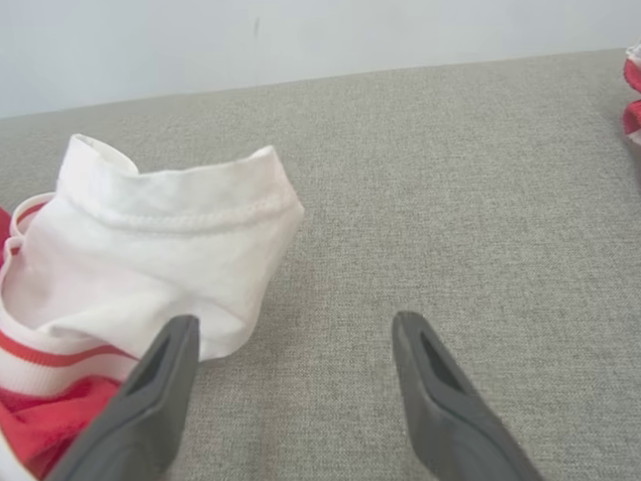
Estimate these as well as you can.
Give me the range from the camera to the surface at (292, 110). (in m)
The surface at (292, 110) sits 0.352 m from the camera.
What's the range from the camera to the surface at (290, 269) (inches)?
Relative to the camera, the surface at (290, 269) sits at a depth of 8.6 in.
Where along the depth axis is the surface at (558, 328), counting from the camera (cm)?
Along the camera's viewing axis, the surface at (558, 328) is 17.9 cm out.
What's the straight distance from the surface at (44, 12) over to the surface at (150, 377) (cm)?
A string stretched from the surface at (44, 12) to the surface at (150, 377) would measure 59.7 cm.
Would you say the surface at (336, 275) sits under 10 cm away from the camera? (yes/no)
no
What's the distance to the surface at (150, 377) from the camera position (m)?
In camera coordinates, the surface at (150, 377) has a depth of 0.089 m.
